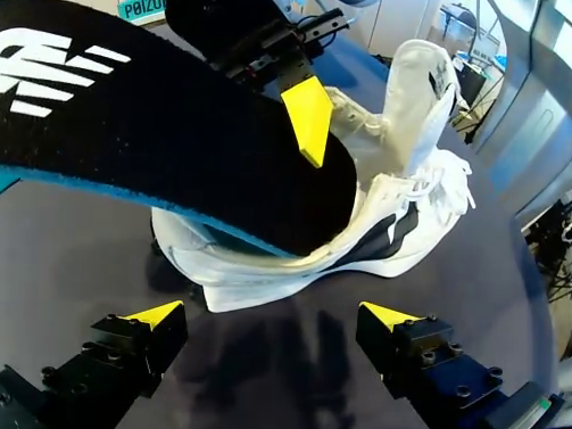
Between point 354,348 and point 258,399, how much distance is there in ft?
0.281

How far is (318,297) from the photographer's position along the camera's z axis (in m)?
0.188

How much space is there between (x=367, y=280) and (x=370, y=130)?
0.413 ft

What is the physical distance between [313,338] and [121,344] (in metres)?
0.147

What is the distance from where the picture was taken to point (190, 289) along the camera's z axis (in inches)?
7.10

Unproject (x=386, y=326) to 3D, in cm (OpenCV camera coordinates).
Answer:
(4.0, 4.3, 8.1)

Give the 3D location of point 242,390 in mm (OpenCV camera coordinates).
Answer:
(-31, 133, 144)

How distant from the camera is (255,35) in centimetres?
13.2

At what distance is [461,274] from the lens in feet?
0.675

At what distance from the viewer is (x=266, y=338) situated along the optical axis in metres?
0.168

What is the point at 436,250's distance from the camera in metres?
0.218

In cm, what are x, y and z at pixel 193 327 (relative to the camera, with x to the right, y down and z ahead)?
(-7.2, 8.9, 16.5)

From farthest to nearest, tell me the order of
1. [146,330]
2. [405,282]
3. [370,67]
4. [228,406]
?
[370,67], [405,282], [228,406], [146,330]

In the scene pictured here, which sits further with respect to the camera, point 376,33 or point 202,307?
point 376,33

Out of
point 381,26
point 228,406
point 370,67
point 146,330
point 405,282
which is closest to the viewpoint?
point 146,330

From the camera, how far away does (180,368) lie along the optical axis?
14.6cm

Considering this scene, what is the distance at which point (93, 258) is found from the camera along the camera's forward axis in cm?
17.9

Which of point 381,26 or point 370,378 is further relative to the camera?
point 381,26

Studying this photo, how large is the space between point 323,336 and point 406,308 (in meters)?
0.081

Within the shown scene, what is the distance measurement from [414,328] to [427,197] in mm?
127

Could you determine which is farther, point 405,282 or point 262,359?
point 405,282

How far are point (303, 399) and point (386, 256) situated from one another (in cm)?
12.9

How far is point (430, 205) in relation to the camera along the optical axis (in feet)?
0.554
